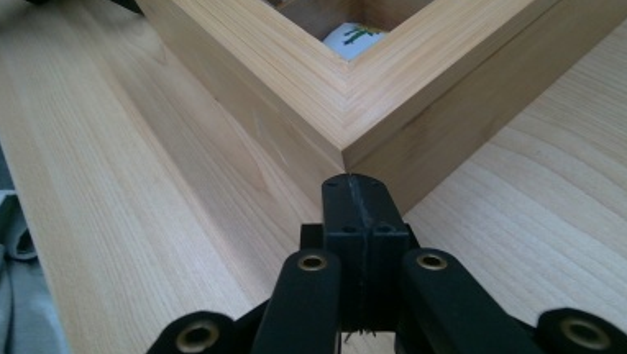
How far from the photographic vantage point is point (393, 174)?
13.4 cm

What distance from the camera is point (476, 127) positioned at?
0.517ft

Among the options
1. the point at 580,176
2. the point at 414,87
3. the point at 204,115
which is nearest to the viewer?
the point at 414,87

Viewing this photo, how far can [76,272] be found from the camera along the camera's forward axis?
0.634 ft

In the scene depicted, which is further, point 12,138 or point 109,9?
point 109,9

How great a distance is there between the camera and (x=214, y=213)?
19.4 cm

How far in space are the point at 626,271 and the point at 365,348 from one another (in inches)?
4.45

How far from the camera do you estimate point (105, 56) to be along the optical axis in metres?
0.28

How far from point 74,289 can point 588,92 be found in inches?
11.55

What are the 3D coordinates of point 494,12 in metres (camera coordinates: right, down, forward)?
(0.059, -0.053, 0.113)

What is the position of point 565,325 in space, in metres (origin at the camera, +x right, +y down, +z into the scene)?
(0.039, 0.023, 0.053)

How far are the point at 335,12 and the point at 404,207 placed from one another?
0.10 metres

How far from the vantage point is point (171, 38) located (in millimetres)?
224

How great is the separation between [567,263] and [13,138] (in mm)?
345

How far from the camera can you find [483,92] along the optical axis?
0.14 metres

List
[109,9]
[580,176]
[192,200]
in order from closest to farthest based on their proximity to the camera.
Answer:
1. [580,176]
2. [192,200]
3. [109,9]

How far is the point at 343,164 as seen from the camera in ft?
0.32

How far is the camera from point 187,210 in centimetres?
19.8

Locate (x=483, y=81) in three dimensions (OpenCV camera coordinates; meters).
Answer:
(0.063, -0.035, 0.129)

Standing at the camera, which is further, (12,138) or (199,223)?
(12,138)

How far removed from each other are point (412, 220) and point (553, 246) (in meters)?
0.06

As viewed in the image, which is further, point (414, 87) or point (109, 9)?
point (109, 9)

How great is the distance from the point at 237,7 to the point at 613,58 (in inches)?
8.13
